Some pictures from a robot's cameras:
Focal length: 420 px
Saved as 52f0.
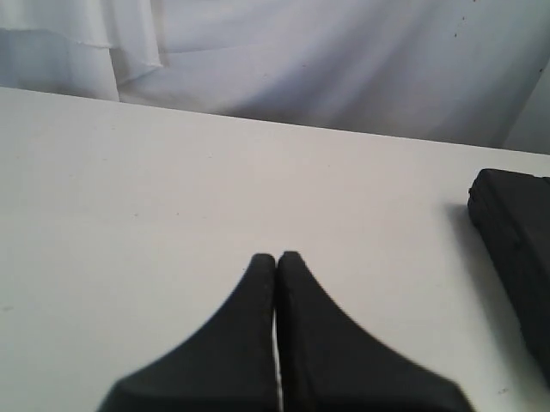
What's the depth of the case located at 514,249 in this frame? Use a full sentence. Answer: Seen from the camera, the case located at 514,249 lies at a depth of 38.6 cm.
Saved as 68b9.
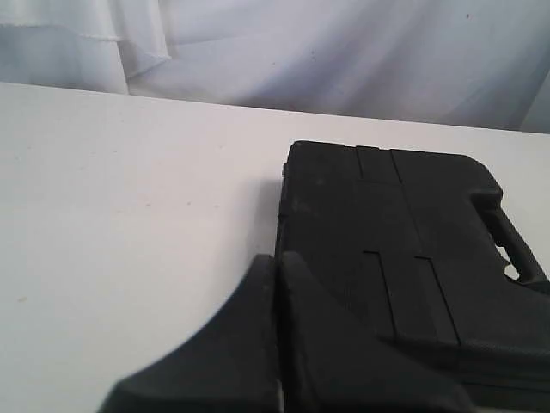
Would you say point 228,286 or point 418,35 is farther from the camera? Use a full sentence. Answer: Comparing point 418,35 and point 228,286, the more distant object is point 418,35.
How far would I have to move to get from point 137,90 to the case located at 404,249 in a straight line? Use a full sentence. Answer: Measured point to point, point 137,90 and the case located at 404,249 are 71.4 cm apart.
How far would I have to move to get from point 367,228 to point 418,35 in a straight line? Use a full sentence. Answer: Measured point to point, point 367,228 and point 418,35 are 60.9 cm apart.
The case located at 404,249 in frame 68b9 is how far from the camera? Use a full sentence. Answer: Along the camera's viewing axis, the case located at 404,249 in frame 68b9 is 31.8 cm out.
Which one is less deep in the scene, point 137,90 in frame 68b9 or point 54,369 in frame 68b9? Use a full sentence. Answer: Between point 137,90 in frame 68b9 and point 54,369 in frame 68b9, the one closer to the camera is point 54,369 in frame 68b9.
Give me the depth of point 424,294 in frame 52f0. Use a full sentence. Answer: The z-distance from the camera to point 424,294 in frame 52f0 is 39.5 cm.
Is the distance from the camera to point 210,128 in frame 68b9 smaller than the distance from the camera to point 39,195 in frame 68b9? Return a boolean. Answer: False
